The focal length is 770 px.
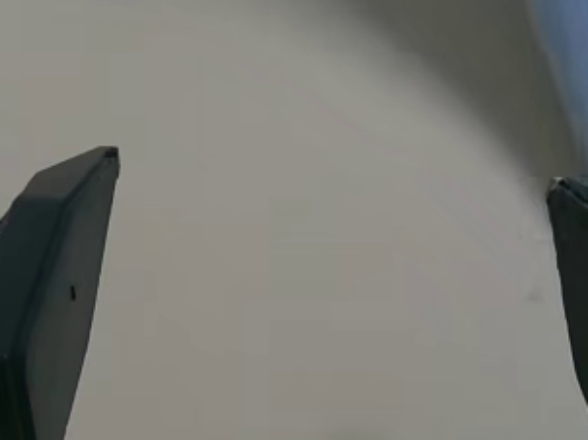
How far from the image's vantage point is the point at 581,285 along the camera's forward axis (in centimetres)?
11.4

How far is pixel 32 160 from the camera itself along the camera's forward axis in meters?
0.219

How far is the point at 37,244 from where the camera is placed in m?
0.093

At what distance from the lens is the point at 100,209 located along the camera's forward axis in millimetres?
114

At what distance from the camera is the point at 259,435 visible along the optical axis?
18.7 cm

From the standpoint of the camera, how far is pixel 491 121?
0.218m

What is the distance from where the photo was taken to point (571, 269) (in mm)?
117
